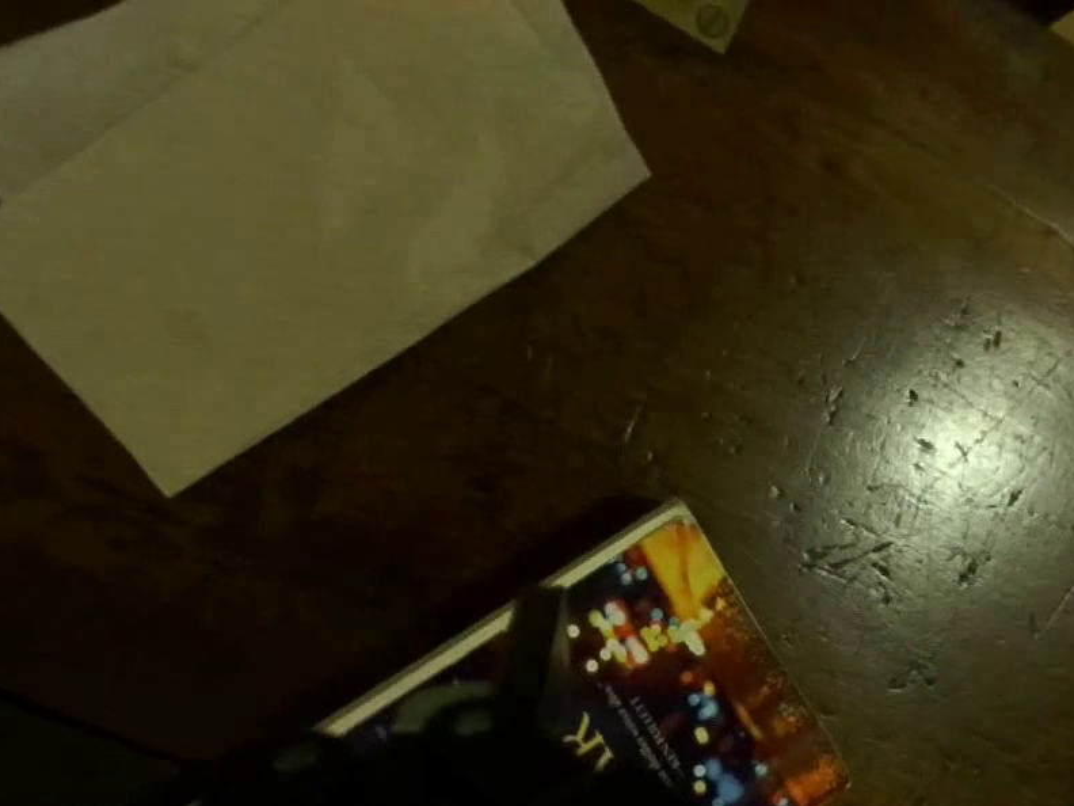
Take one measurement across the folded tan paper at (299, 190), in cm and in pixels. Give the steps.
Real span ≈ 9.3 cm
Edges: (207, 63), (409, 344)
Apparent span = √((409 - 207)² + (344 - 63)²) = 346 px
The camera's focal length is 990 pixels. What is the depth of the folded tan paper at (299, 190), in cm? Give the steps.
Distance = focal length × real span / apparent span = 990 × 9.3 / 346 = 26.6 cm
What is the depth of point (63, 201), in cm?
27.0
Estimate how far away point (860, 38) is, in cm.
31.8
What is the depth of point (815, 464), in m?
0.322
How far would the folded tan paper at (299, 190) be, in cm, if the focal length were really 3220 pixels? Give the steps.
Distance = focal length × real span / apparent span = 3220 × 9.3 / 346 = 86.5 cm
